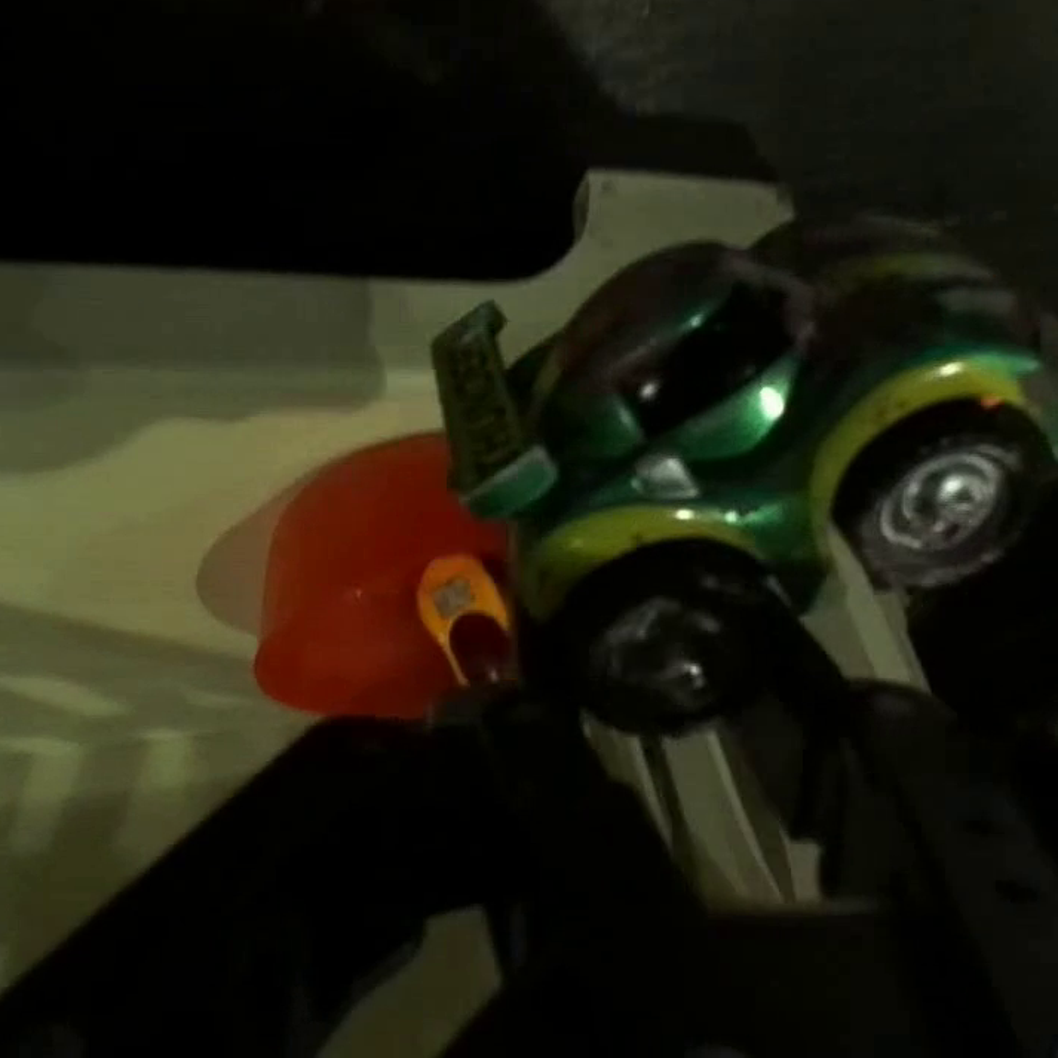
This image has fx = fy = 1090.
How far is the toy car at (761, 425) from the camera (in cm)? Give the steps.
Physical span ≈ 5.1 cm
Edges: (705, 242), (813, 595)
Apparent span = √((813 − 705)² + (595 − 242)²) = 369 px
Depth = focal length × physical span ÷ apparent span = 1090 × 5.1 ÷ 369 = 15.1 cm
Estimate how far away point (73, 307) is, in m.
0.275
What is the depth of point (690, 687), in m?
0.146
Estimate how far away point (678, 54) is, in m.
0.330
